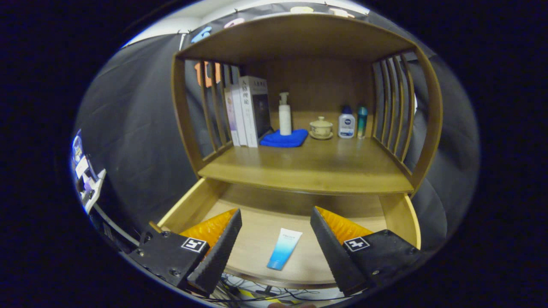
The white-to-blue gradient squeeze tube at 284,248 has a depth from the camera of 22.7cm.
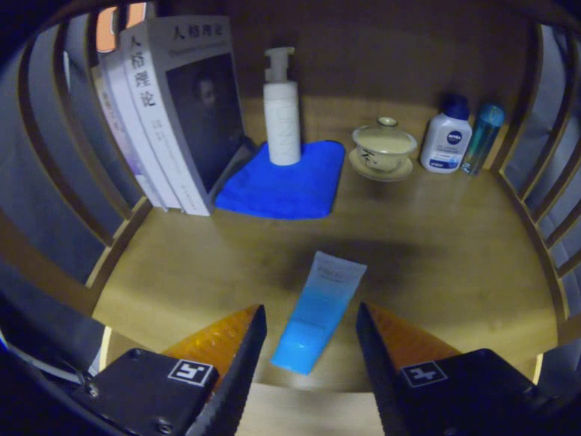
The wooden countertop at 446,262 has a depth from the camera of 18.3cm.
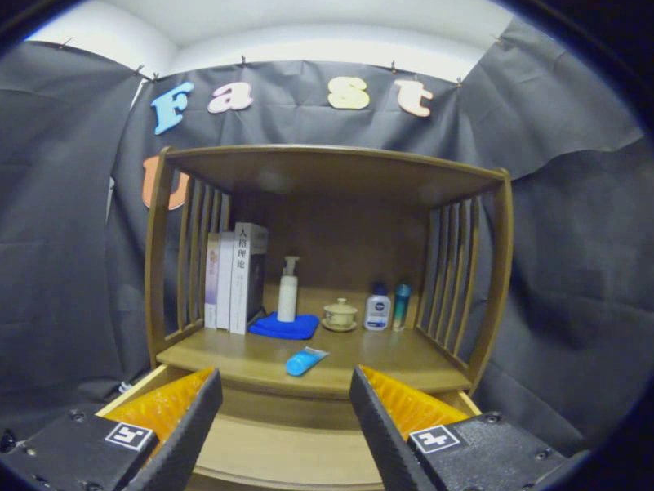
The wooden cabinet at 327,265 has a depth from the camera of 65.7cm.
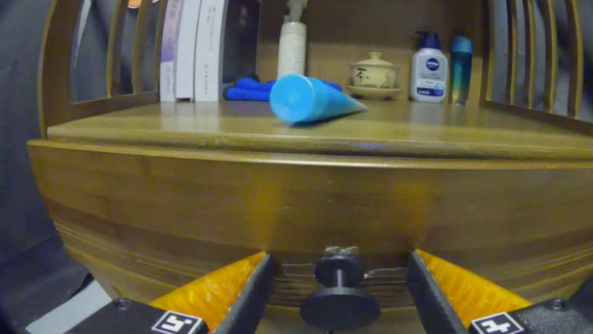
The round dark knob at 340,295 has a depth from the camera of 10.5cm.
